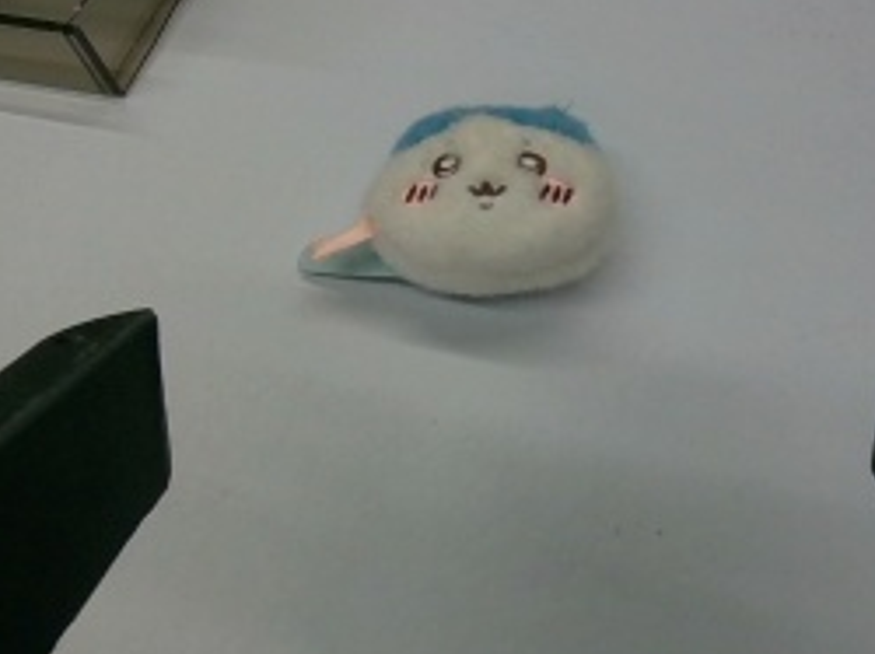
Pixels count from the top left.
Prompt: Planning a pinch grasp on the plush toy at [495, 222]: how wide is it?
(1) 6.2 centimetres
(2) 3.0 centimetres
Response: 1

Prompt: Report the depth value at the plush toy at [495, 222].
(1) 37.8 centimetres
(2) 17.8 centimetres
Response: 2

